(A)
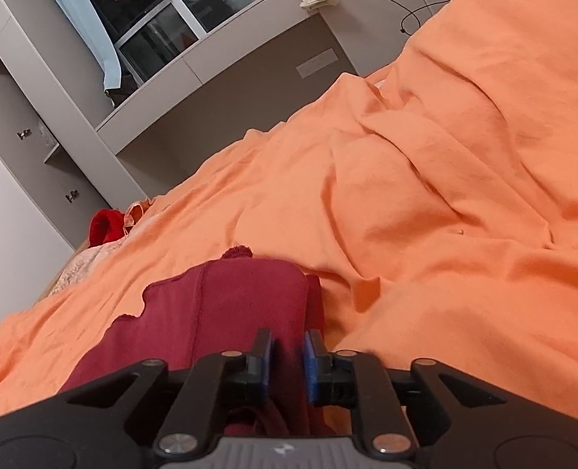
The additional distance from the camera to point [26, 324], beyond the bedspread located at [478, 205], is 0.5 meters.
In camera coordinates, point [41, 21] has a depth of 1.6 meters.
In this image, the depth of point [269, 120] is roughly 2.2 meters.
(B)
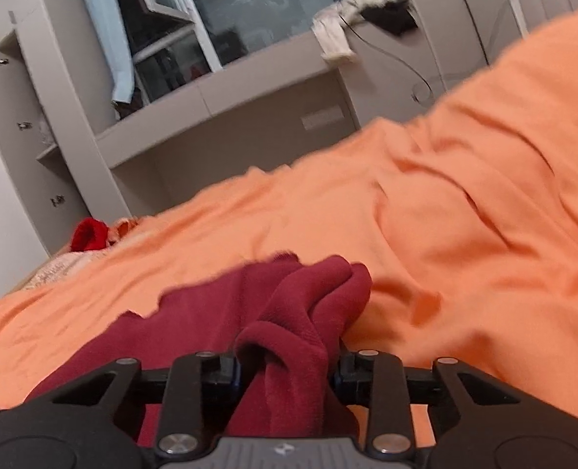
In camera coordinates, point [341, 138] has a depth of 2.2 meters.
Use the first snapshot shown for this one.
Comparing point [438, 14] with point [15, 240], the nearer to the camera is point [438, 14].
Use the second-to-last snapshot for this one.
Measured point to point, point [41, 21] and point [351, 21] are 1.9 meters apart.
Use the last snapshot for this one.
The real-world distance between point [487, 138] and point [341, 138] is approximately 1.9 meters.
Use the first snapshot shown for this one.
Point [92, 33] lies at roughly 1.8 meters from the camera.
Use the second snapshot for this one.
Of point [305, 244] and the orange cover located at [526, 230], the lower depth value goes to the orange cover located at [526, 230].
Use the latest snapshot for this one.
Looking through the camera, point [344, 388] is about 0.1 meters away.
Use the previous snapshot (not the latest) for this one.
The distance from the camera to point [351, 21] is 1.4 meters.
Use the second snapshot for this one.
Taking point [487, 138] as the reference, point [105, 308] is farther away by 0.1 meters.
